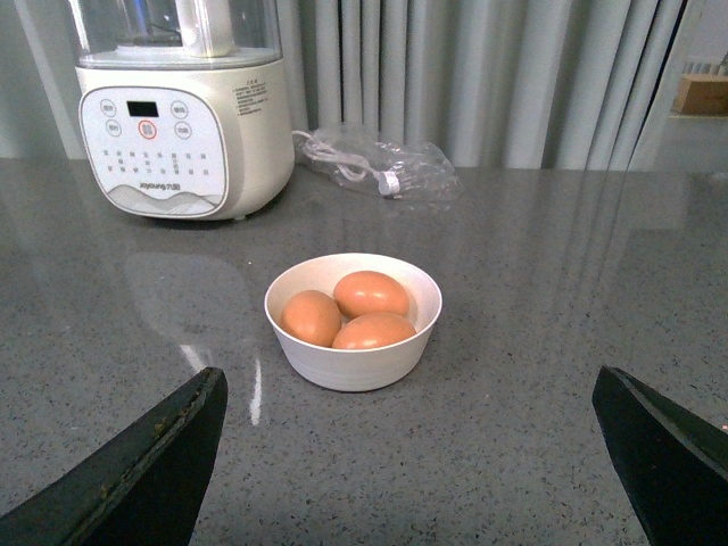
[request] Find the depth of the surface at [487, 191]. Reply in plain English.
[reply] The image puts the surface at [487, 191] at a depth of 62.8 centimetres.
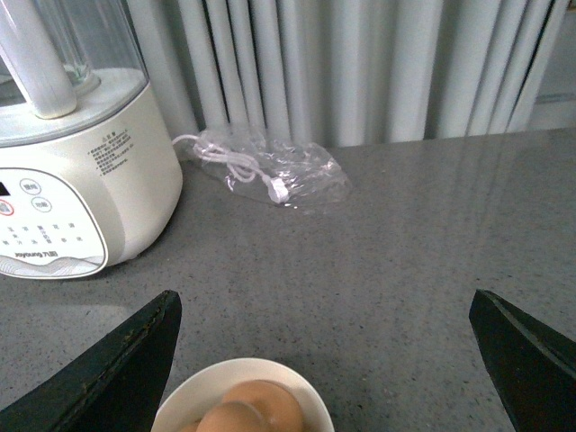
[request] Find the depth of the surface at [220, 133]. Reply in plain English.
[reply] The image puts the surface at [220, 133] at a depth of 55.2 centimetres.
